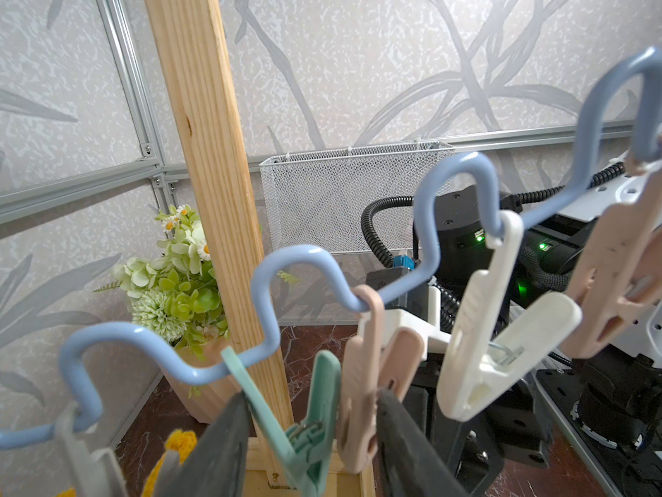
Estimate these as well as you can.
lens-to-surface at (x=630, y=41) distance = 52 cm.
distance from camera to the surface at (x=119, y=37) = 50 cm.
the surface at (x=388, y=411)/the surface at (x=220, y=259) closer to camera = The surface at (x=388, y=411).
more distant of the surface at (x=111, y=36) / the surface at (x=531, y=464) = The surface at (x=111, y=36).
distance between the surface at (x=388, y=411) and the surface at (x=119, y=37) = 73 cm.
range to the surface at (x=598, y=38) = 52 cm.
